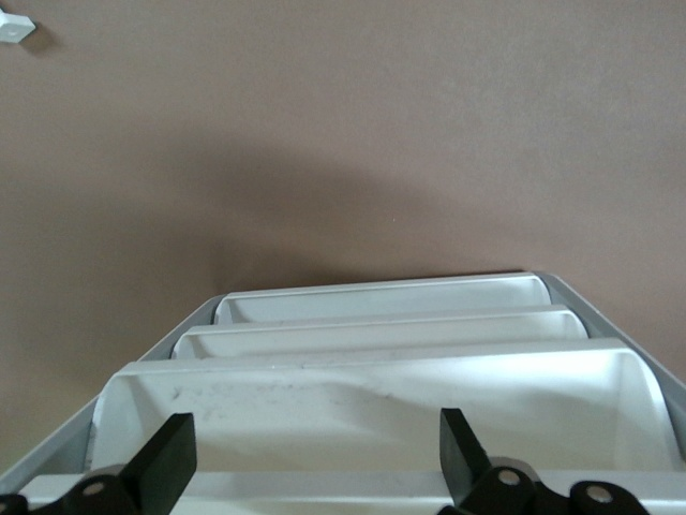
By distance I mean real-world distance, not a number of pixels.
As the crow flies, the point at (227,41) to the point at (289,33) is 47 mm.
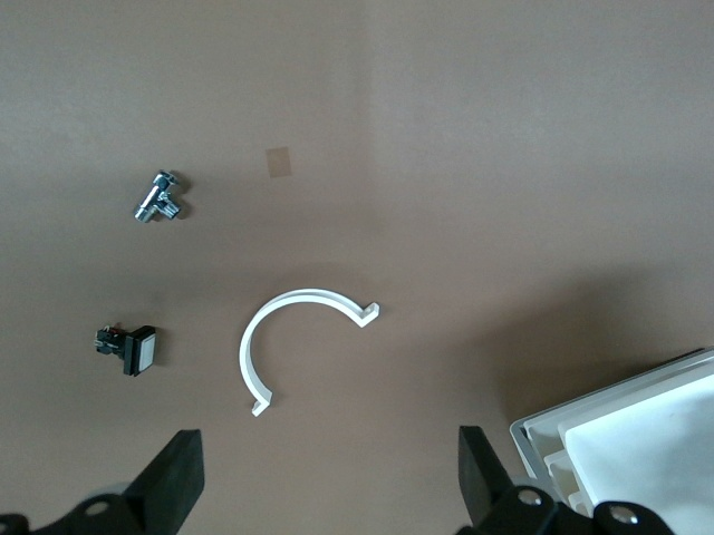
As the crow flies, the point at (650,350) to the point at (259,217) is 498 mm.
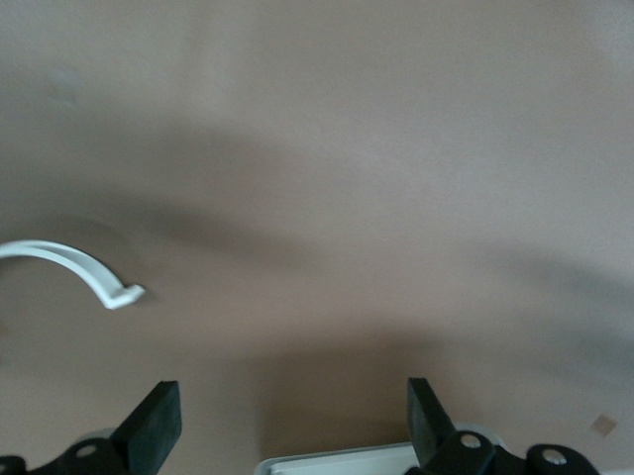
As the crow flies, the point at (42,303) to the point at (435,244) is 395 mm.
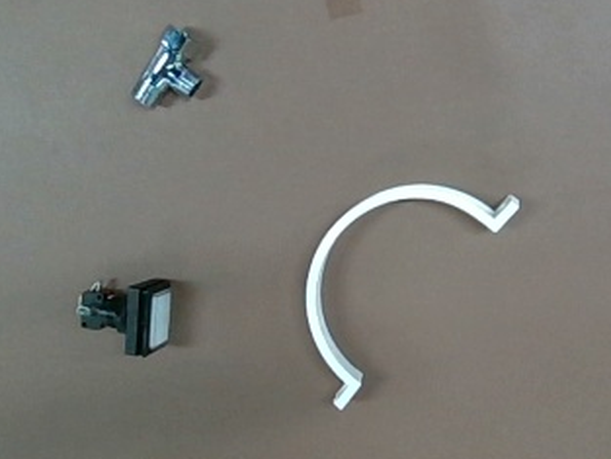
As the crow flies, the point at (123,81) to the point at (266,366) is 232 mm.
